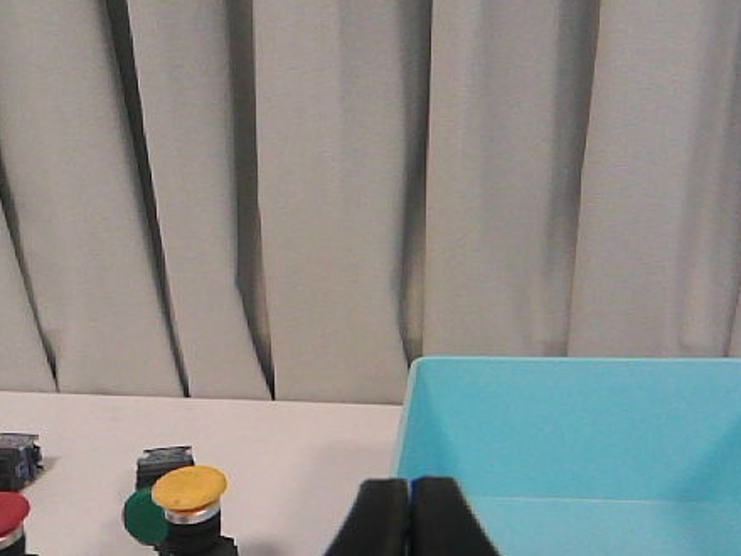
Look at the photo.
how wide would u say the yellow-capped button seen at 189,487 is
The yellow-capped button seen at 189,487: about 3.7 cm.
